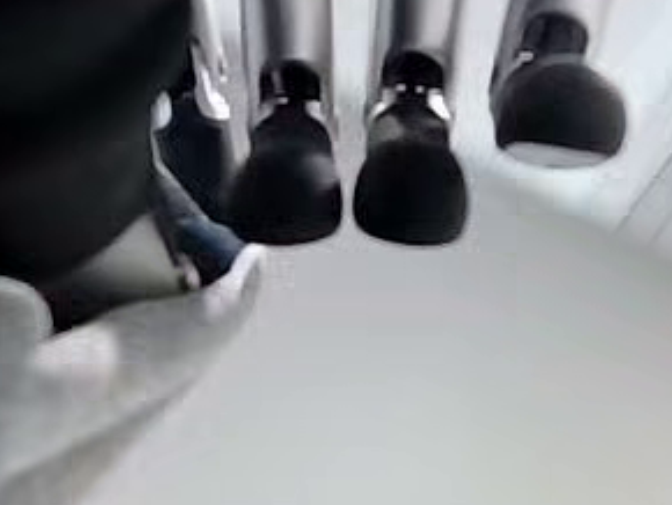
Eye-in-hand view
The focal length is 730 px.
Question: Would you say point (191, 28) or point (656, 346) is farther from the camera? Tell me briefly.
Answer: Point (656, 346) sits farther back.

Question: From where this photo was taken, how far away is point (228, 202)? Tell me briefly.
Answer: 5.3 inches, roughly.

Question: Of point (126, 105) and point (564, 59), which lies nearer to the camera? Tell me briefly.
Answer: That's point (126, 105).

Question: Looking at this photo, is point (49, 82) or point (404, 10) farther from where the picture was taken? Tell me briefly.
Answer: Point (404, 10), by depth.

